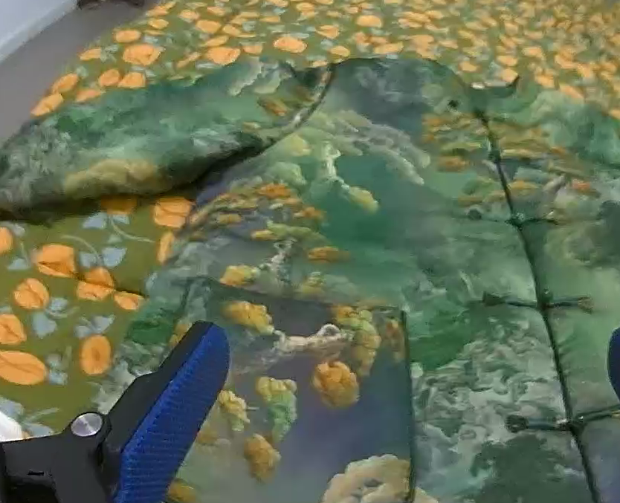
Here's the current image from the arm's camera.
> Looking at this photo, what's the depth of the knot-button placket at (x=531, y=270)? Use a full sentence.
The depth of the knot-button placket at (x=531, y=270) is 317 mm.
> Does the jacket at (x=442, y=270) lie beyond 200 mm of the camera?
Yes
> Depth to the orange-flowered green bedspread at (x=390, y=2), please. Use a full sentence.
The camera sees the orange-flowered green bedspread at (x=390, y=2) at a depth of 820 mm.
